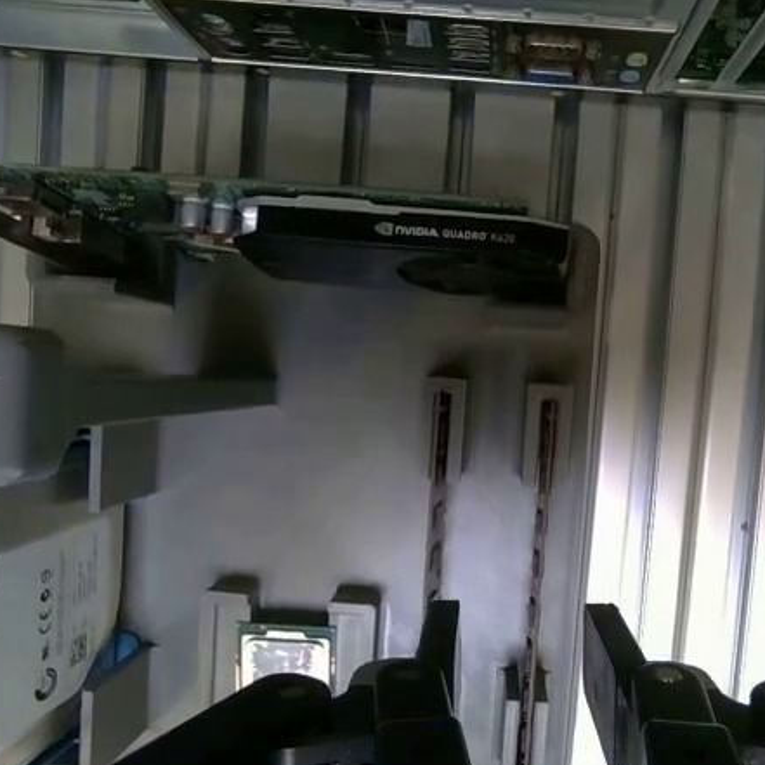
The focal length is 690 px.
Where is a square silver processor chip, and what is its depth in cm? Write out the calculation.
Pixel: (273, 649)
Endpoints: (240, 655), (332, 655)
Apparent size = 332 − 240 = 92 px
Physical size ≈ 3.4 cm
Distance = focal length × physical size / apparent size = 690 × 3.4 / 92 = 25.5 cm
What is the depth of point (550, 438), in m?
0.24
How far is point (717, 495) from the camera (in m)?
0.26
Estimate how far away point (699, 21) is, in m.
0.19
